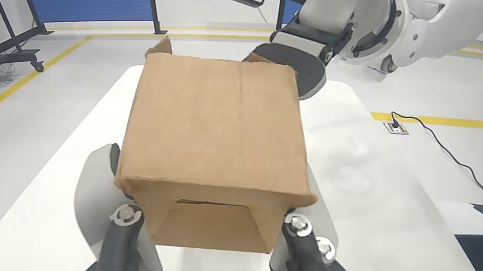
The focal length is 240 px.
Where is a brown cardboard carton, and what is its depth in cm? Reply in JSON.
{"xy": [212, 161], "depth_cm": 9.9}
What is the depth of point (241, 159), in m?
0.101
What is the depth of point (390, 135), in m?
1.478
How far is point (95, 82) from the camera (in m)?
1.987
